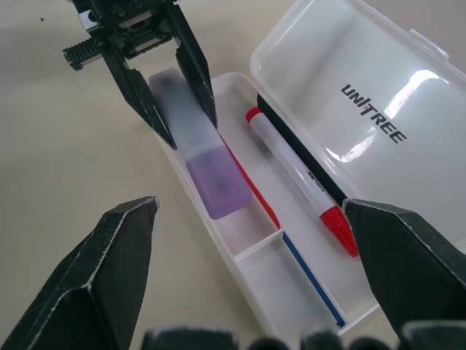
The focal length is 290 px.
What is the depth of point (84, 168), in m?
0.211
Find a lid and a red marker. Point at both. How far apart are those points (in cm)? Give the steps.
Lid: at (371, 96), depth ≈ 18.6 cm
Red marker: at (317, 197), depth ≈ 19.1 cm
Offset across the image ≈ 7.4 cm
Depth offset = 19.1 − 18.6 = 0.5 cm
Total distance = √(offset across the image² + depth offset²) = √(7.4² + 0.5²) = 7.4 cm
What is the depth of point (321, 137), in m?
0.205
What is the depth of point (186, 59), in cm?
16.9
